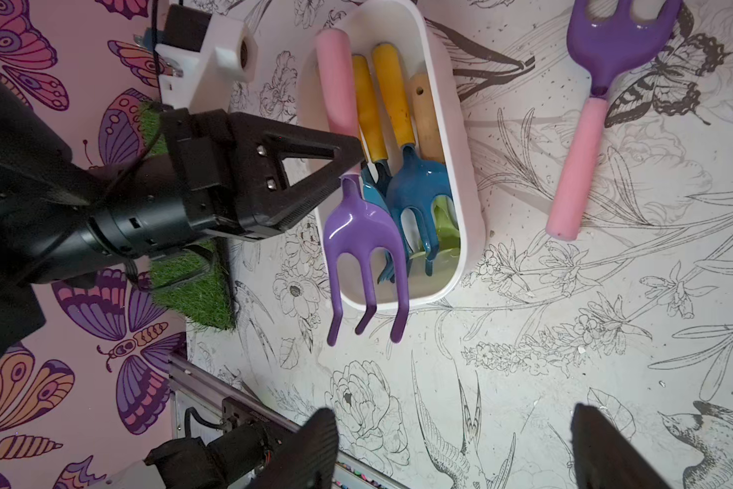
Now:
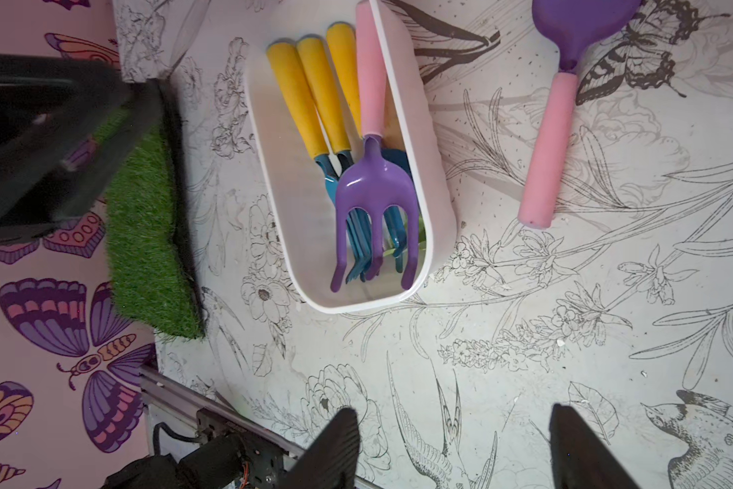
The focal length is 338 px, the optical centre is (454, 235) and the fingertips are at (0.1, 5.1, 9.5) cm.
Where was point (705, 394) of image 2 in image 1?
[721, 406]
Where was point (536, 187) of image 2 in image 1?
[564, 203]
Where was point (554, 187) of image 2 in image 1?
[582, 203]
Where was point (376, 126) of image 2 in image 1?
[416, 140]
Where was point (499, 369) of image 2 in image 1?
[521, 373]
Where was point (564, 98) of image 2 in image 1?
[594, 121]
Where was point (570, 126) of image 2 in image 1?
[598, 147]
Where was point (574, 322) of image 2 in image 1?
[596, 331]
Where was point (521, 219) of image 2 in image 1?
[548, 231]
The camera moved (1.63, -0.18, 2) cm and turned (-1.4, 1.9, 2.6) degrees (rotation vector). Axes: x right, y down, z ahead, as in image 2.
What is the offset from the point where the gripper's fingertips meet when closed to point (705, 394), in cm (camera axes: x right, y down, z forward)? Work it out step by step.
In image 1: (721, 406)
Lens distortion: small, but non-square pixels can throw off triangulation
Estimated depth ≈ 23.0 cm
Right of the camera ≈ 17.1 cm
Down from the camera ≈ 10.1 cm
Offset = (right, down, depth) − fingertips = (17.1, 10.1, 23.0) − (0.1, 5.1, 9.5) = (17.0, 5.0, 13.5) cm
Between the fingers? no
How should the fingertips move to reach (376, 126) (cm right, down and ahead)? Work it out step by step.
In image 1: (416, 140)
Lens distortion: small
With the camera's turn undone = (416, 140) rotated by (1.4, -1.9, -2.6) degrees = (400, 133)
Parallax in x = 400 − 376 = 24 px
Pixels from centre = 400 − 454 = -54 px
Depth = (focal length × move right − pixels from centre × move ahead) ÷ parallax = (338 × 1.63 − (-54) × 2) ÷ 24 = (550.94 − (-108)) ÷ 24 = 658.94 ÷ 24 = 27.5 cm
Right of the camera ≈ -6.4 cm
Down from the camera ≈ -8.2 cm
Offset = (right, down, depth) − fingertips = (-6.4, -8.2, 27.5) − (0.1, 5.1, 9.5) = (-6.5, -13.3, 18.0) cm
Between the fingers? no
